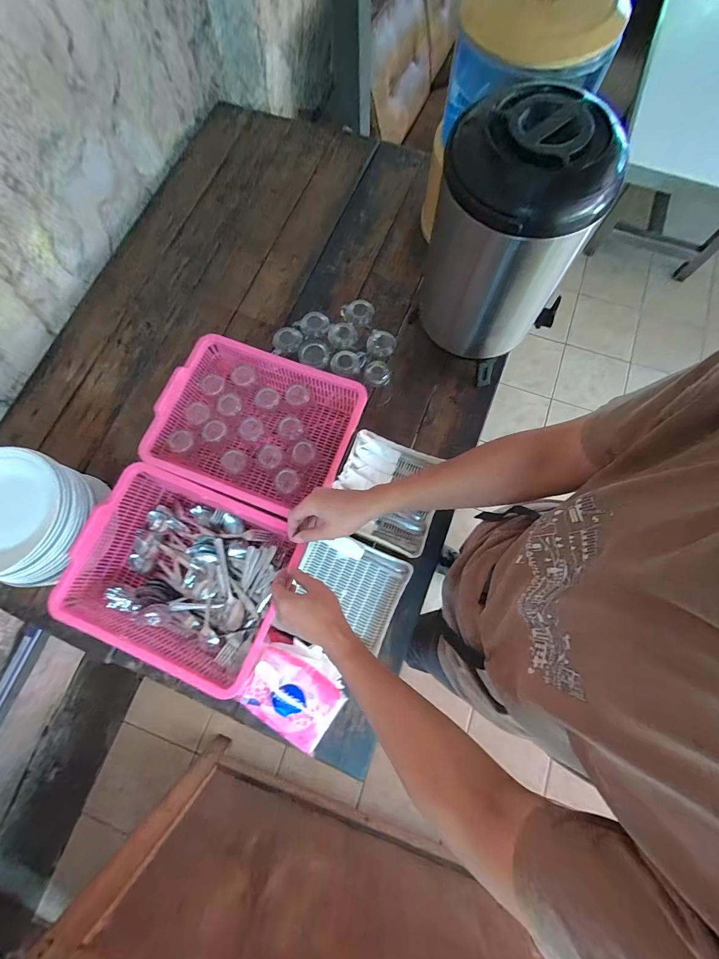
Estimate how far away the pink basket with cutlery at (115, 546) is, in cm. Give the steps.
Opposite edges: (78, 535), (269, 628)
Real size ≈ 41.5 cm
Size in pixels = √((269 - 78)² + (628 - 535)²) = 212 px
Focal length ≈ 350 px
Distance = focal length · real size / size in pixels = 350 · 41.5 / 212 = 68.5 cm
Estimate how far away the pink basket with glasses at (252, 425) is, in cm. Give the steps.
Opposite edges: (163, 389), (342, 460)
Real size ≈ 41.6 cm
Size in pixels = √((342 - 163)² + (460 - 389)²) = 193 px
Distance = focal length · real size / size in pixels = 350 · 41.6 / 193 = 75.4 cm
